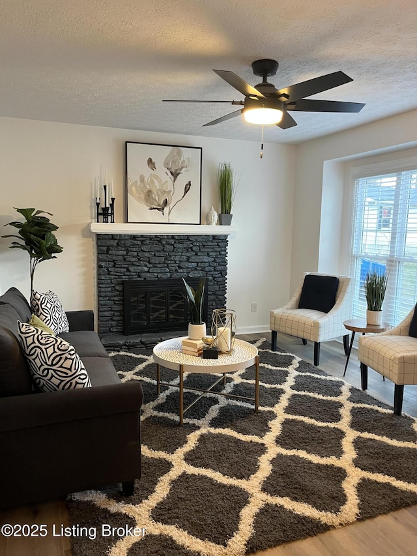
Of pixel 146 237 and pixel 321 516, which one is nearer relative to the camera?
pixel 321 516

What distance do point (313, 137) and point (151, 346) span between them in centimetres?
317

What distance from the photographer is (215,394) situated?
3359 millimetres

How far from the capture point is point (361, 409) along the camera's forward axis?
317 cm

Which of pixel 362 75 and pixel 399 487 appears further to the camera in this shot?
pixel 362 75

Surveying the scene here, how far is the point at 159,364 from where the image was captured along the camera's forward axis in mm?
3102

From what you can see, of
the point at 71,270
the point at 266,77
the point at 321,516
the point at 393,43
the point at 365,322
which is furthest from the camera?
the point at 71,270

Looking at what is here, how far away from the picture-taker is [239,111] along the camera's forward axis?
2.93 metres

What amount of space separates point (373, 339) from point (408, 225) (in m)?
1.60

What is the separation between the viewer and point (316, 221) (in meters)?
5.29

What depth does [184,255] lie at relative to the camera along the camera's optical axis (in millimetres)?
5117

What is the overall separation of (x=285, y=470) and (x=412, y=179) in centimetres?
329

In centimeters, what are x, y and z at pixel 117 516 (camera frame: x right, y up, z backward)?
(-43, -113, -199)

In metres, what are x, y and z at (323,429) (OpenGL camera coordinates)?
(0.78, -1.03, -2.86)

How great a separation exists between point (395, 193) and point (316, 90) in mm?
2523

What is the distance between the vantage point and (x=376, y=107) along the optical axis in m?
3.76

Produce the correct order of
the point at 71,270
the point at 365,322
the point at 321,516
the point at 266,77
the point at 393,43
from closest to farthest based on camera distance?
the point at 321,516
the point at 393,43
the point at 266,77
the point at 365,322
the point at 71,270

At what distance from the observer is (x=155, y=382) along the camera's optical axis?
3.66m

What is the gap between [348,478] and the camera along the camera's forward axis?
2314 millimetres

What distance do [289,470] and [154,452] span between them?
0.80 metres

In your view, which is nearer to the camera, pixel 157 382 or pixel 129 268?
pixel 157 382

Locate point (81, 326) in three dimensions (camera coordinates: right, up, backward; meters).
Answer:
(-1.20, -0.46, -3.97)

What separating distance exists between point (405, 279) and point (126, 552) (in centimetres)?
375
